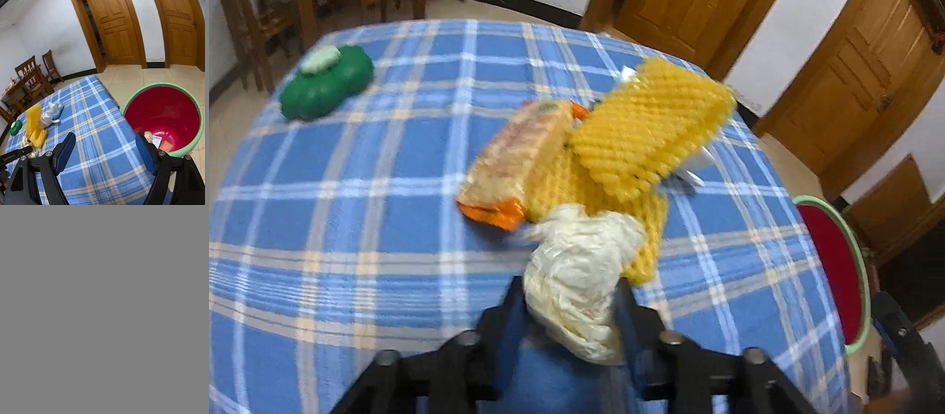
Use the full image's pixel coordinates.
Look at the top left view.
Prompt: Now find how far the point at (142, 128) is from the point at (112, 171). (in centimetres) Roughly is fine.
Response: 31 centimetres

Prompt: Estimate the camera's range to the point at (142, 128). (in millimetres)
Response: 392 millimetres

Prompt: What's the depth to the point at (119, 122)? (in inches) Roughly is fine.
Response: 8 inches

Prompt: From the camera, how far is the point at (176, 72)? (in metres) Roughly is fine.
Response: 1.24 metres

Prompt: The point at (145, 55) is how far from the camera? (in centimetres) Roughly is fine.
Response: 143 centimetres

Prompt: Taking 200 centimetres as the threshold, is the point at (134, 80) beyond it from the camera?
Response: no

